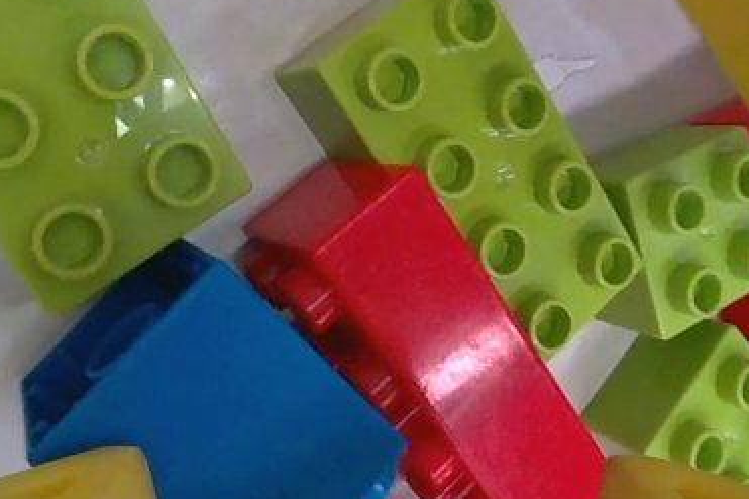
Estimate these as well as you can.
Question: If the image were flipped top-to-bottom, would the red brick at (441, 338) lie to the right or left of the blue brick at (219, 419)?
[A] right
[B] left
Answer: [A]

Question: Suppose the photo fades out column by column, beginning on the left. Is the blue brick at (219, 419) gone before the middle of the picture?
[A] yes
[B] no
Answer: [A]

